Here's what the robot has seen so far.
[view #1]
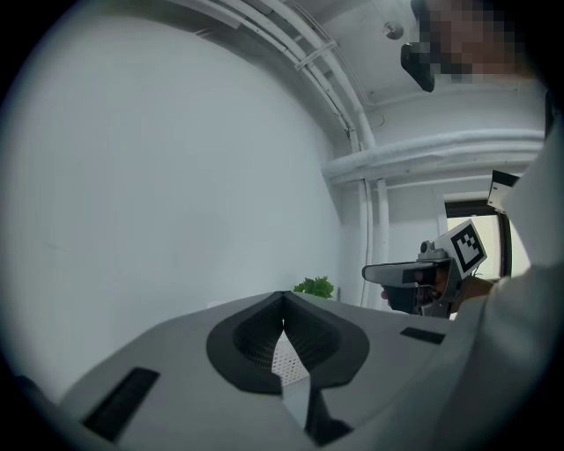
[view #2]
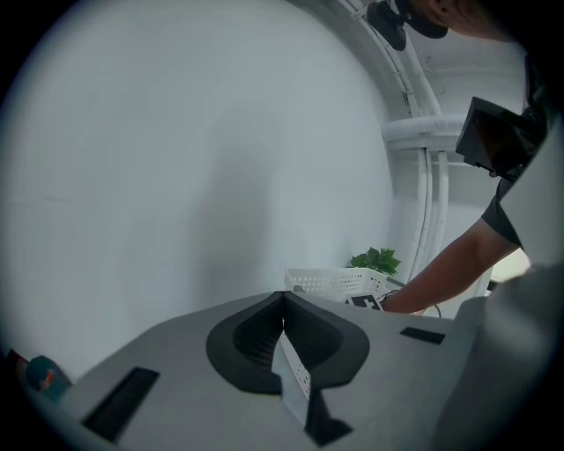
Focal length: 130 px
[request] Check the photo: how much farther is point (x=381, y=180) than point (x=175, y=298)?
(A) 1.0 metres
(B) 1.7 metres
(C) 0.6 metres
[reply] (C)
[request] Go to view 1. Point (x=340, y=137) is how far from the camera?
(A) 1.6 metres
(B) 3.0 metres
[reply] (A)
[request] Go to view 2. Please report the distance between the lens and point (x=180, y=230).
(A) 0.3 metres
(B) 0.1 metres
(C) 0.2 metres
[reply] (A)
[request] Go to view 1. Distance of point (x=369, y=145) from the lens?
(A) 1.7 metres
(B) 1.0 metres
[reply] (B)
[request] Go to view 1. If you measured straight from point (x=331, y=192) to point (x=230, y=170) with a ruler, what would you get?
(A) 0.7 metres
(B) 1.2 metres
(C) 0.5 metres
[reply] (B)
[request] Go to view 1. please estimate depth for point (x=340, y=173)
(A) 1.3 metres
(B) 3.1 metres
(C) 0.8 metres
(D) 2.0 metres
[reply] (A)
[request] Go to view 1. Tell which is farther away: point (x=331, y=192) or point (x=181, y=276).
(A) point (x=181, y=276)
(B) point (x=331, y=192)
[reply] (B)
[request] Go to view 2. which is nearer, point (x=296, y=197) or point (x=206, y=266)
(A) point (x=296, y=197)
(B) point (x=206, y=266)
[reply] (B)
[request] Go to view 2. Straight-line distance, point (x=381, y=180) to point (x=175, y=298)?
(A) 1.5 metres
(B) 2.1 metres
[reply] (A)
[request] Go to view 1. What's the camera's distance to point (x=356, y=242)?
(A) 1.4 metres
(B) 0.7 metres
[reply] (A)
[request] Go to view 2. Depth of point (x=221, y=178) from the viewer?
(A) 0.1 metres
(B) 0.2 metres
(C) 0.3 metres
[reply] (C)
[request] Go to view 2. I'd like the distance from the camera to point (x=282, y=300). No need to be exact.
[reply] 0.1 metres
